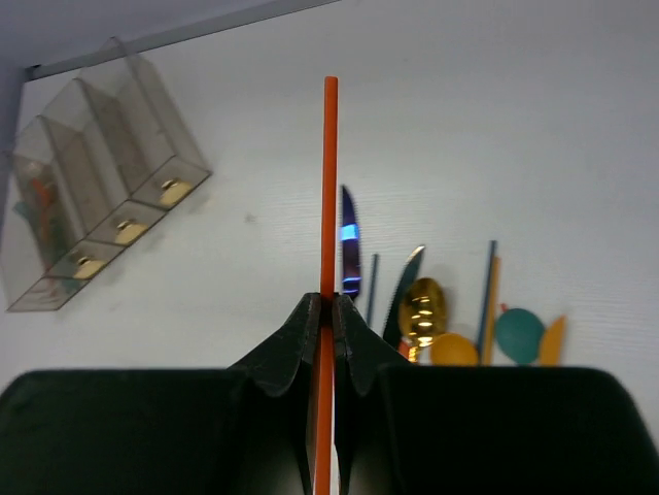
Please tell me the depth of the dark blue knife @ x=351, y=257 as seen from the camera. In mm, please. 412 millimeters
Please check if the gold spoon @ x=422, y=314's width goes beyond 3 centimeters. Yes
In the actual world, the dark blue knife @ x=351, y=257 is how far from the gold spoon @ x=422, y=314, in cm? 9.5 centimeters
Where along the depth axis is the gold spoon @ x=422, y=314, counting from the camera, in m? 0.354 meters
